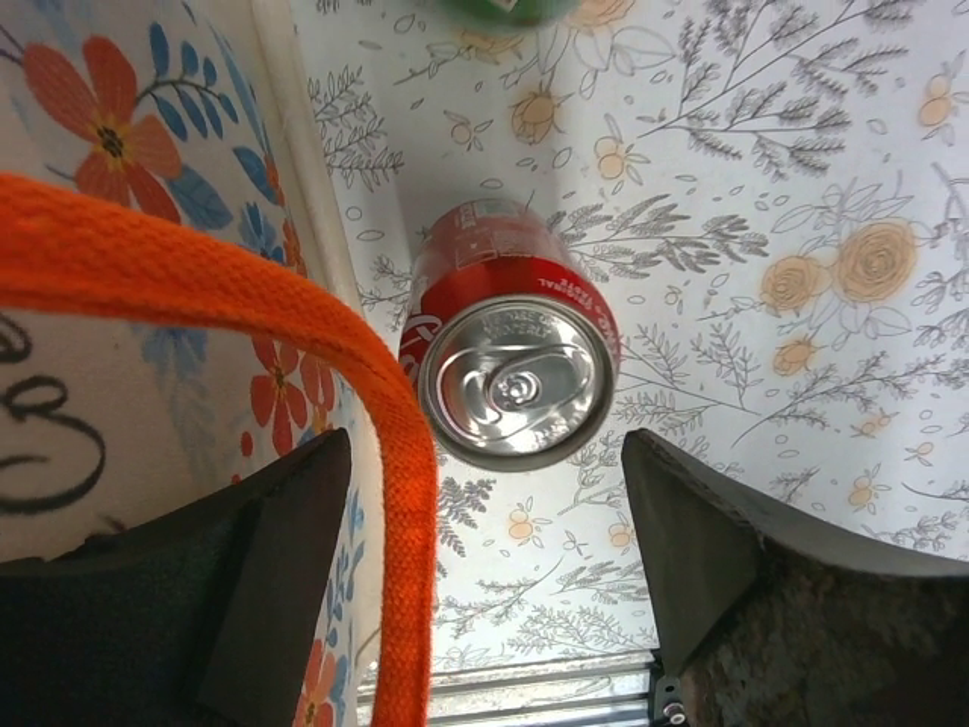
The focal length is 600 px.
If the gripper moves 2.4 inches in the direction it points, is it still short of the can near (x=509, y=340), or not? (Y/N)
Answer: N.
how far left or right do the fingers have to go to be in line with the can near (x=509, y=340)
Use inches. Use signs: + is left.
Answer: -0.2
